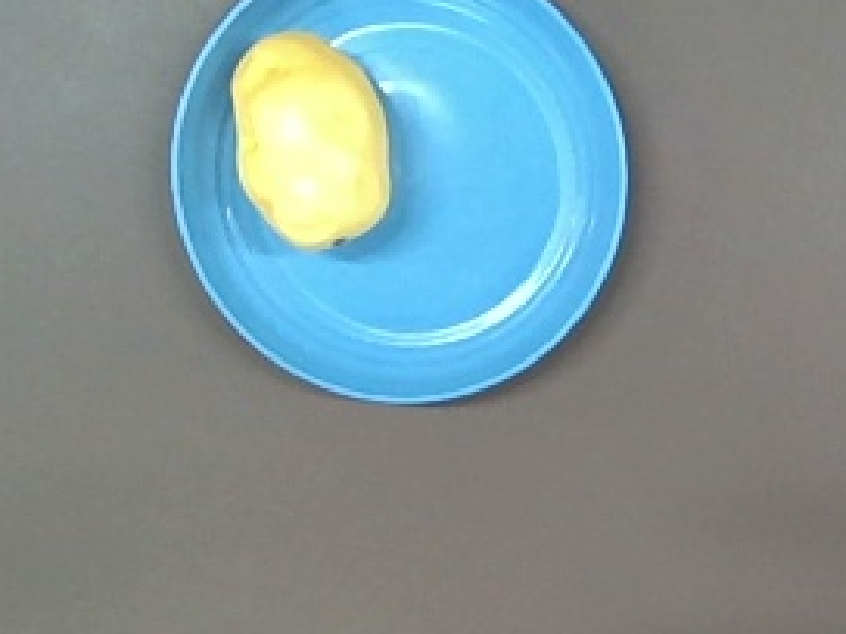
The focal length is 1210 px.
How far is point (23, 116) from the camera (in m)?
0.539
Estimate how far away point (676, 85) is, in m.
0.547
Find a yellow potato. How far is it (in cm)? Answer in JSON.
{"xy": [309, 107], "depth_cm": 49.5}
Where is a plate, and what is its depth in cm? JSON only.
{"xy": [486, 259], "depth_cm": 55.3}
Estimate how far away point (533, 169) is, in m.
0.546
